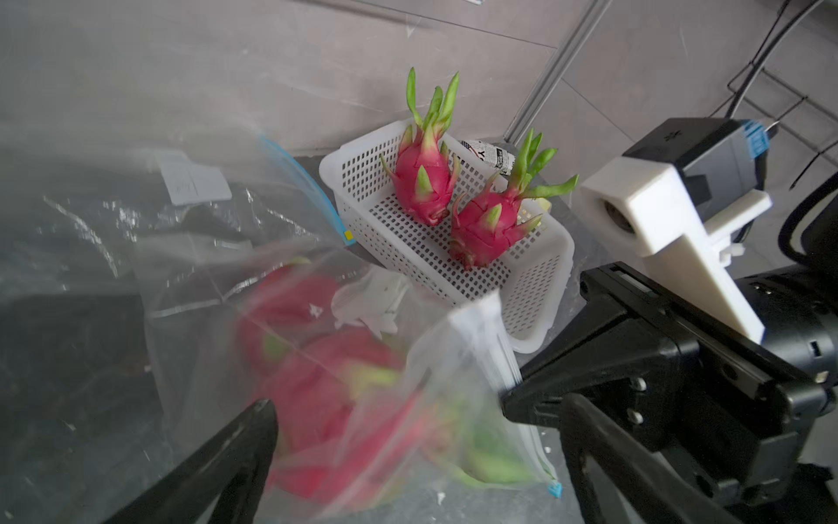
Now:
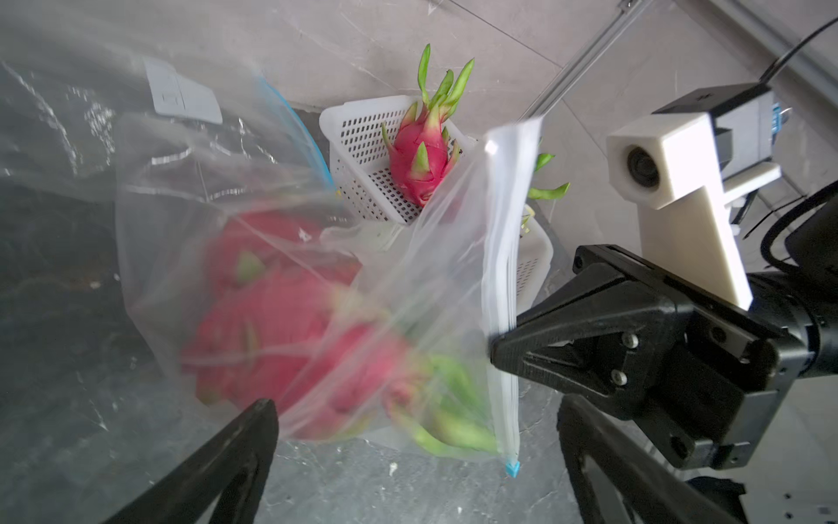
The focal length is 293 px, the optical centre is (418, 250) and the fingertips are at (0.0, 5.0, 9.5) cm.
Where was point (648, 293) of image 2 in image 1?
[649, 335]
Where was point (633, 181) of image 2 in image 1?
[614, 225]
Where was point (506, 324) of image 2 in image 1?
[511, 381]
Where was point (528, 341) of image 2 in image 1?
[536, 395]
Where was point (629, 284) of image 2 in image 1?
[630, 323]
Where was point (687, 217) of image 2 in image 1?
[677, 256]
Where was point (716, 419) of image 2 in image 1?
[737, 461]
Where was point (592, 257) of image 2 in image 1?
[595, 286]
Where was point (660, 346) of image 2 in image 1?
[671, 386]
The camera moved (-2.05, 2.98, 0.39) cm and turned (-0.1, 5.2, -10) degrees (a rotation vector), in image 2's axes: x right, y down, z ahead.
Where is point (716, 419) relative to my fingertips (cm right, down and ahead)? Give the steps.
Same point in image 1: (737, 461)
Lens distortion: small
Without the rotation = (737, 461) rotated by (0.1, -5.2, 10) degrees = (647, 489)
Disparity in y = 489 - 419 = 70 px
Pixels from centre = 489 - 250 = 239 px
Depth = (focal length * move down - pixels from centre * move ahead) / disparity = (293 * 2.98 - 239 * 0.39) / 70 = (873.14 - 93.21) / 70 = 779.93 / 70 = 11.1 cm
Right of the camera ≈ 11.3 cm
Down from the camera ≈ 6.0 cm
From the fingertips = (right, down, depth) - fingertips = (11.3, 6.0, 11.1) - (0.0, 5.0, 9.5) = (11.3, 1.0, 1.6) cm
Would closing now pinch that exact spot? no
